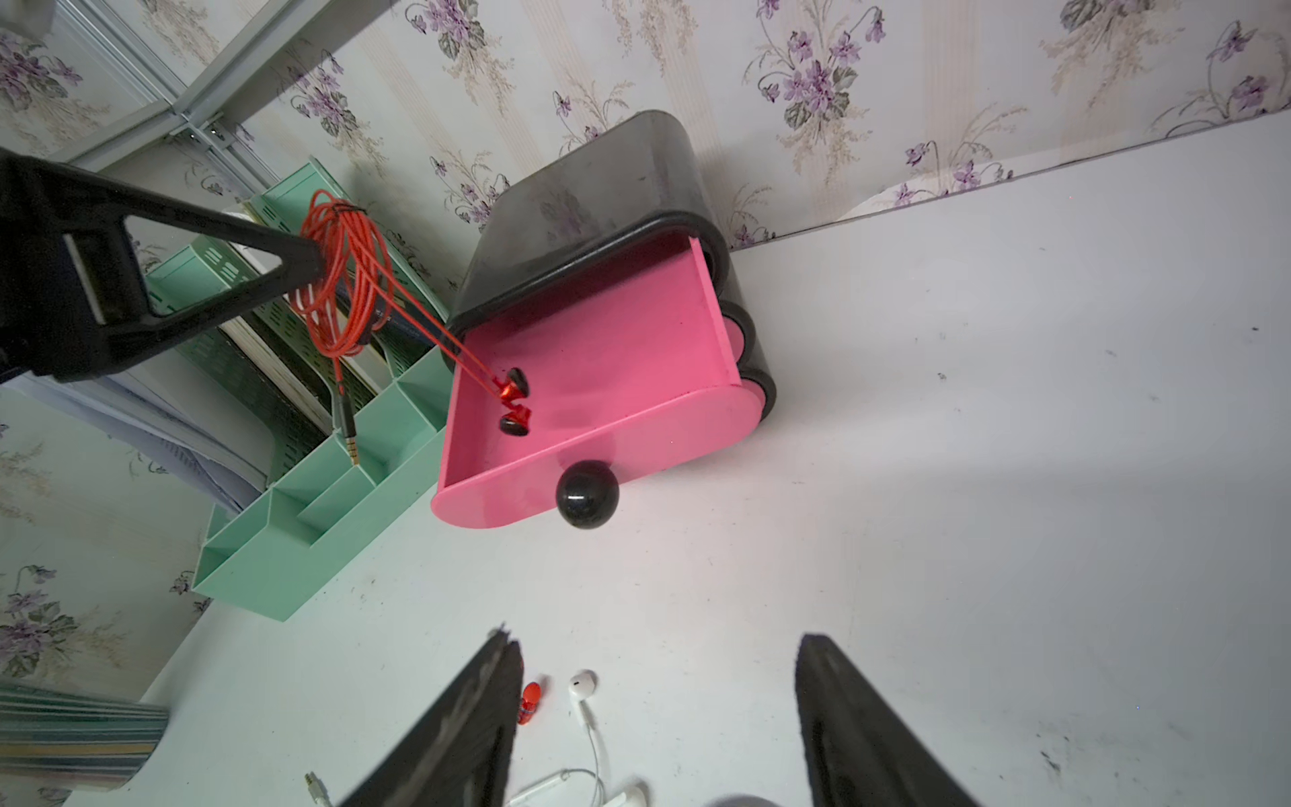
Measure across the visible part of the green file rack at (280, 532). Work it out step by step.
Physical size ≈ 10.8 cm
Edges: (305, 457), (376, 536)
Size in pixels = sqrt((376 - 305)^2 + (536 - 457)^2) = 106 px
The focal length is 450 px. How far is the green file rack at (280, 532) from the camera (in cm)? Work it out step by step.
Distance from the camera = focal length * physical size / size in pixels = 450 * 10.8 / 106 = 45.8 cm
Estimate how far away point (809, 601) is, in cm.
27.4
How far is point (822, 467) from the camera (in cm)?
32.3
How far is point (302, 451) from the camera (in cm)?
57.7
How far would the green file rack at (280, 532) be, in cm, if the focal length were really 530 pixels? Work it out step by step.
Distance from the camera = focal length * physical size / size in pixels = 530 * 10.8 / 106 = 54.0 cm
